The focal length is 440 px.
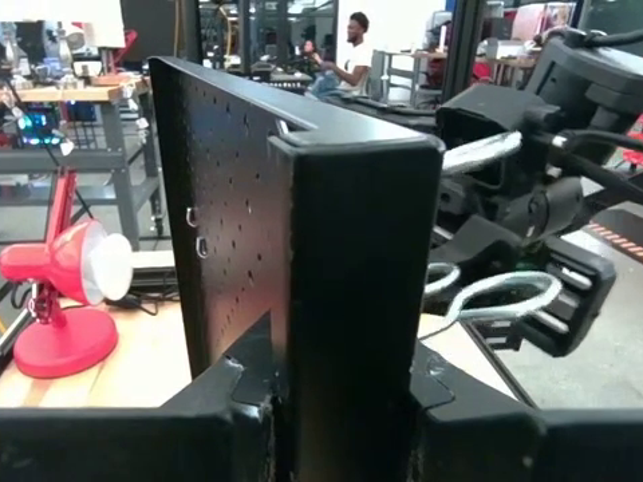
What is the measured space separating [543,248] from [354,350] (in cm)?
21.8

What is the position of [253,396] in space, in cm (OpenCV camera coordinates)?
(-1.0, 2.2, 6.0)

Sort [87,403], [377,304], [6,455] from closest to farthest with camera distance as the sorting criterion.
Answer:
1. [6,455]
2. [377,304]
3. [87,403]

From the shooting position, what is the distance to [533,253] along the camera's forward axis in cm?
24.9

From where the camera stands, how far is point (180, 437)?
3.4 centimetres

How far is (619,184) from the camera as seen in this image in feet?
0.716

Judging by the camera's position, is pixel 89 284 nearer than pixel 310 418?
No

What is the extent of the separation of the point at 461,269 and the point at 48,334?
555mm

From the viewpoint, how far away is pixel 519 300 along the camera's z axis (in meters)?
0.241

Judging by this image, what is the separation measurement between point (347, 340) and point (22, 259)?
56.5 cm

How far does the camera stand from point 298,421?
0.066m

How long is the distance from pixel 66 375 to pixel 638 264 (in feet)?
9.717

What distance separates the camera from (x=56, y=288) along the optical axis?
0.510m

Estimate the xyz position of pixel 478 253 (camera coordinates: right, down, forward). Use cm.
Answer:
(8.0, 0.7, 22.9)

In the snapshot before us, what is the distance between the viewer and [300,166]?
2.13 inches

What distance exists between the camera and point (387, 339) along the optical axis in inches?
2.55

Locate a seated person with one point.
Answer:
(350, 54)

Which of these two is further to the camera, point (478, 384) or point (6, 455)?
point (478, 384)
